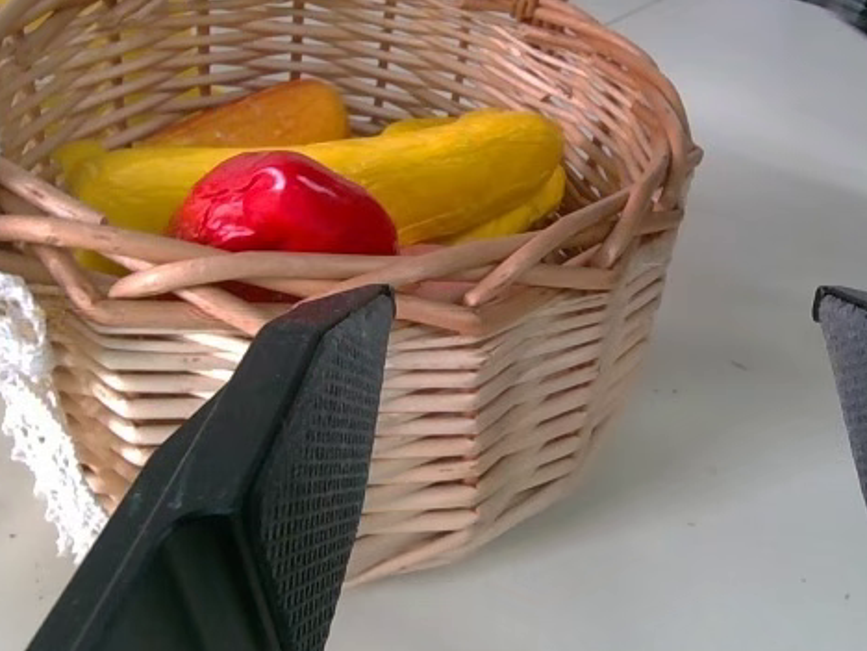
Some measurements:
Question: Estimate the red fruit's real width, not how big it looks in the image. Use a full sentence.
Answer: The true width of the red fruit is 18 mm.

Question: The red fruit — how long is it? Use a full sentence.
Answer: From one end to the other, the red fruit is roughly 36 mm.

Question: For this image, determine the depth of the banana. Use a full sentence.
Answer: The banana appears at a camera distance of 209 mm.

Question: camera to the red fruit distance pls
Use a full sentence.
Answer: The red fruit is at a depth of 128 mm.

